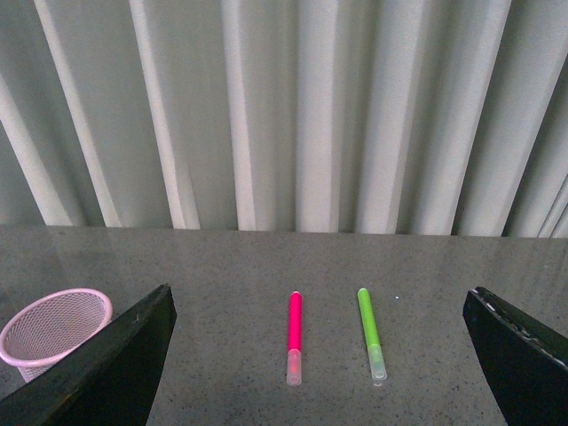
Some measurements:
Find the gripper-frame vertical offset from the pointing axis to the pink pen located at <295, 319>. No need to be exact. Down by 26 cm
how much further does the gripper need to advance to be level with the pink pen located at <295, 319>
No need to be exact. Roughly 24 cm
